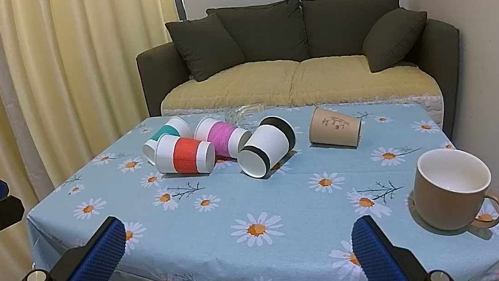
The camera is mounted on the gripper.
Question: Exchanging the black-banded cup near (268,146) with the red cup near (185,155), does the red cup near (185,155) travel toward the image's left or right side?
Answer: Right.

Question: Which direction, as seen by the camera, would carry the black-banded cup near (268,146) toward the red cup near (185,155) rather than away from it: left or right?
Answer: Left.

